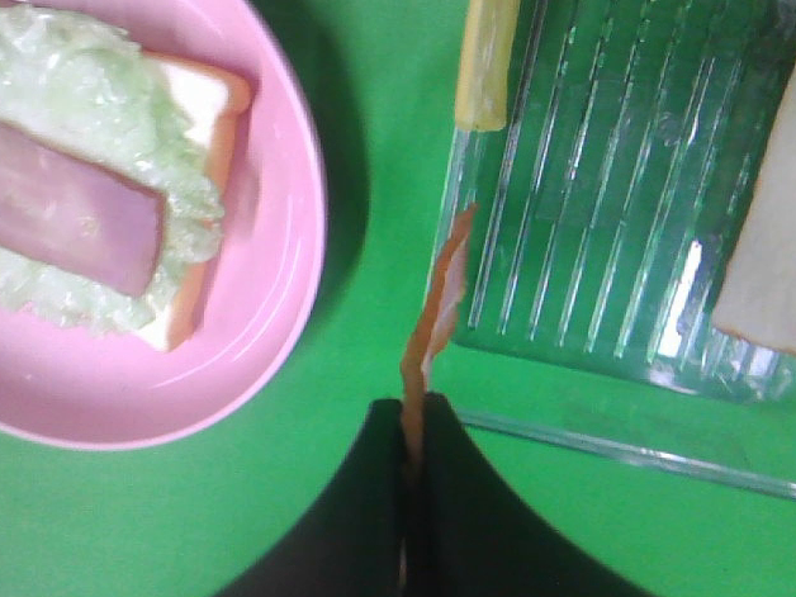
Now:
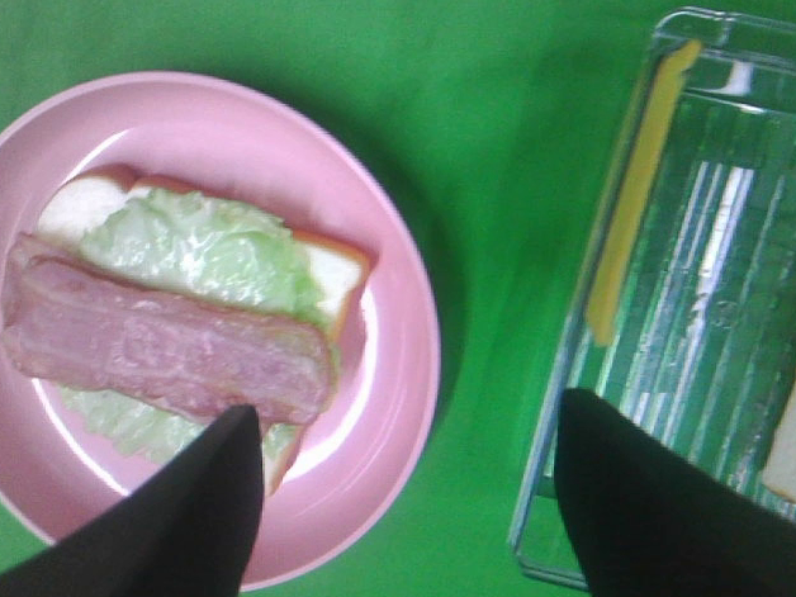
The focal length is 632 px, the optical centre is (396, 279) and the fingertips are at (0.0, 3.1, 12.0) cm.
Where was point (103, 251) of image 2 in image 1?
out of view
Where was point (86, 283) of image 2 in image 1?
out of view
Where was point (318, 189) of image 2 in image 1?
[182, 4]
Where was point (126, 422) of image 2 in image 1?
[3, 275]
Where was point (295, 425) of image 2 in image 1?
[179, 272]
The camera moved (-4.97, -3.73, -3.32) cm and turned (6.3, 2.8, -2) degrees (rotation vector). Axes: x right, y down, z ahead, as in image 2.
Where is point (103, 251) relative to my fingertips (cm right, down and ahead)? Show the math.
Match in image 1: out of view, so can't triangulate
Estimated depth: about 24.9 cm
Right of the camera = (x - centre x) * depth / focal length = (103 - 396) * 24.9 / 632 = -11.5 cm
Down from the camera = (y - centre y) * depth / focal length = (251 - 279) * 24.9 / 632 = -1.1 cm
From the fingertips = (right, down, depth) - fingertips = (-11.5, -1.1, 24.9) - (0.0, 3.1, 12.0) = (-11.5, -4.2, 12.9) cm
Is that point where the fingertips would close? no
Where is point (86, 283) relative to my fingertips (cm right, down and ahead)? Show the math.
Match in image 1: out of view, so can't triangulate
Estimated depth: about 24.8 cm
Right of the camera: about -12.0 cm
Down from the camera: about 0.2 cm
From the fingertips = (right, down, depth) - fingertips = (-12.0, 0.2, 24.8) - (0.0, 3.1, 12.0) = (-12.0, -2.9, 12.8) cm
Is that point where the fingertips would close? no
